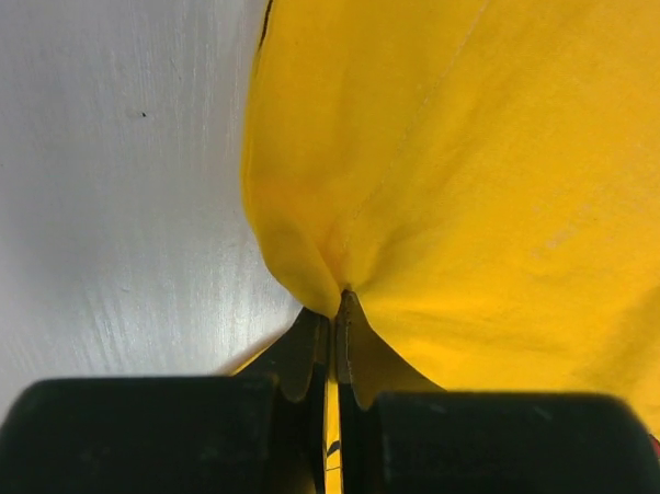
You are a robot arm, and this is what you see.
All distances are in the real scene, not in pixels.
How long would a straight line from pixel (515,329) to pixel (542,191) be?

About 6.4 centimetres, straight-line.

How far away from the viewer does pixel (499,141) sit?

12.1 centimetres.

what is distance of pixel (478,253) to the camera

I'd estimate 14.4 centimetres.

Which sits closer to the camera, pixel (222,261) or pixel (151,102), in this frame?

Pixel (151,102) is the nearer one.

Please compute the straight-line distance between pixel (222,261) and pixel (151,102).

The distance is about 4.8 centimetres.

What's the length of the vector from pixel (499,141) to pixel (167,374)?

13.5 centimetres or so.

